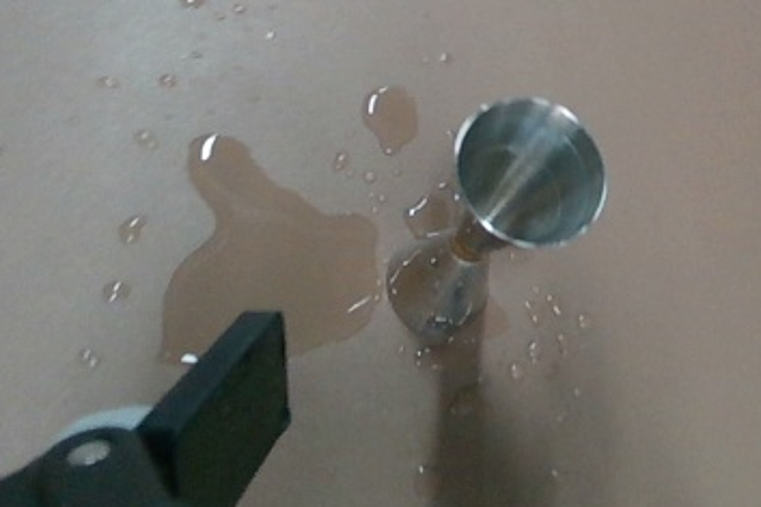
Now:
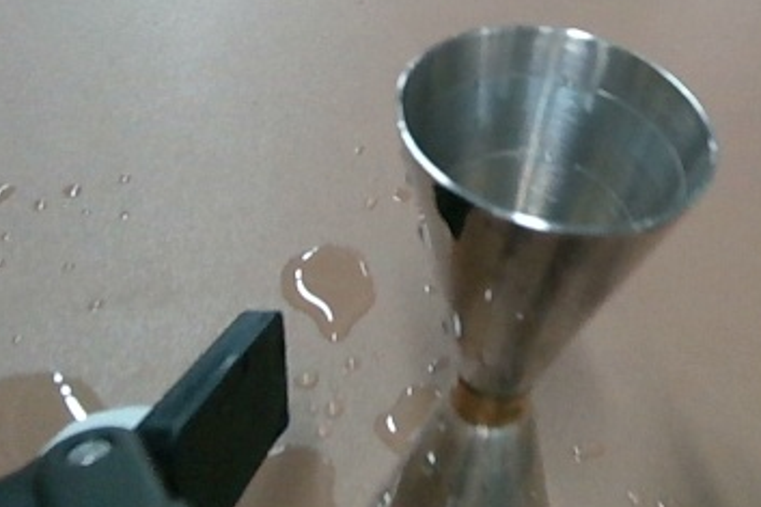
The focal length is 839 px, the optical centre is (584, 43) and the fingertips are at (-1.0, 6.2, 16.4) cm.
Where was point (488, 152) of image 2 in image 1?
[495, 145]
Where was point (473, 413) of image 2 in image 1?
[459, 251]
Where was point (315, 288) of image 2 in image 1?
[381, 115]
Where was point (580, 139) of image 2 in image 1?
[554, 158]
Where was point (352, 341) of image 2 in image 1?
[399, 158]
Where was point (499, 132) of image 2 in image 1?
[504, 137]
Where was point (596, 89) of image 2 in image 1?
[567, 139]
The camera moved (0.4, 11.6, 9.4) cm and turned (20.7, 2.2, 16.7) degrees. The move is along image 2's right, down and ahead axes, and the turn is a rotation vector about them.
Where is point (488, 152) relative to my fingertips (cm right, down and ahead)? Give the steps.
Match in image 1: (495, 145)
Lens distortion: small
With the camera's turn undone = (495, 145) rotated by (-20.7, -2.2, -16.7) degrees = (535, 510)
Parallax in y = 510 - 152 = 358 px
Pixels from centre = 510 - 43 = 467 px
Depth = (focal length * move down - pixels from centre * move ahead) / parallax = (839 * 11.6 - 467 * 9.4) / 358 = (9732.4 - 4389.8) / 358 = 5342.6 / 358 = 14.9 cm
Right of the camera = (x - centre x) * depth / focal length = (488 - 584) * 14.9 / 839 = -1.7 cm
Down from the camera = (y - centre y) * depth / focal length = (152 - 43) * 14.9 / 839 = 1.9 cm
From the fingertips = (right, down, depth) - fingertips = (-1.7, 1.9, 14.9) - (-1.0, 6.2, 16.4) = (-0.7, -4.3, -1.5) cm
Between the fingers? no
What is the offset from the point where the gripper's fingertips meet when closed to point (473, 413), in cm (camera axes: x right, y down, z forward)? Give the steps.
Match in image 1: (459, 251)
Lens distortion: small
With the camera's turn undone = (459, 251) rotated by (-20.7, -2.2, -16.7) degrees = (527, 661)
Parallax in y = 661 - 413 = 248 px
Pixels from centre = 661 - 43 = 618 px
Depth = (focal length * move down - pixels from centre * move ahead) / parallax = (839 * 11.6 - 618 * 9.4) / 248 = (9732.4 - 5809.2) / 248 = 3923.2 / 248 = 15.8 cm
Right of the camera = (x - centre x) * depth / focal length = (473 - 584) * 15.8 / 839 = -2.1 cm
Down from the camera = (y - centre y) * depth / focal length = (413 - 43) * 15.8 / 839 = 7.0 cm
From the fingertips = (right, down, depth) - fingertips = (-2.1, 7.0, 15.8) - (-1.0, 6.2, 16.4) = (-1.1, 0.8, -0.6) cm
Between the fingers? yes
